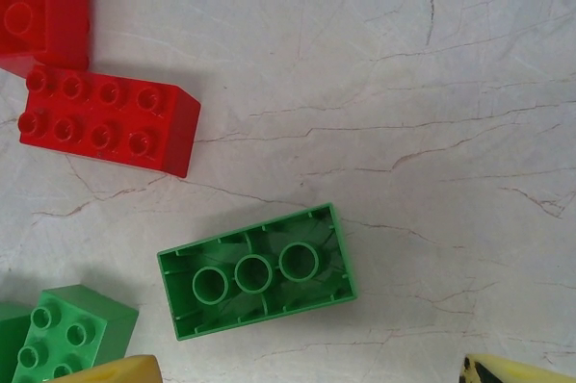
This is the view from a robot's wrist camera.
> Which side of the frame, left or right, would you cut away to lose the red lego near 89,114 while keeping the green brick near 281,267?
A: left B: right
A
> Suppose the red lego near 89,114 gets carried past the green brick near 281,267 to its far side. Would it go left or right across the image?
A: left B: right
B
